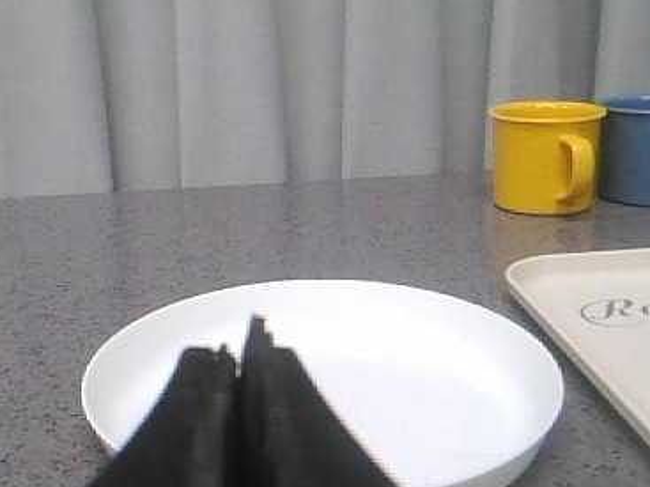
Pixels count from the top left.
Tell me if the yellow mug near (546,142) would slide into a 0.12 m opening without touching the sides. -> yes
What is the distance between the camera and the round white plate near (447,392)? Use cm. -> I'd say 36 cm.
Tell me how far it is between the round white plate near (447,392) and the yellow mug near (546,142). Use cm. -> Somewhere around 28 cm.
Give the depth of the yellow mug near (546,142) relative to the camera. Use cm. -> The yellow mug near (546,142) sits about 58 cm away.
